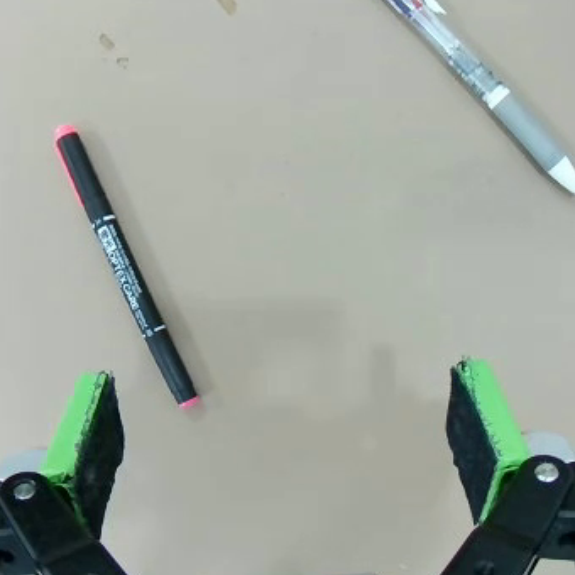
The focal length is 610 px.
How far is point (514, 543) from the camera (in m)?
0.076
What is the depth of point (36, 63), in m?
0.275
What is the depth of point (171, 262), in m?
0.254
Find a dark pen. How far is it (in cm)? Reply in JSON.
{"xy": [125, 269], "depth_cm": 24.8}
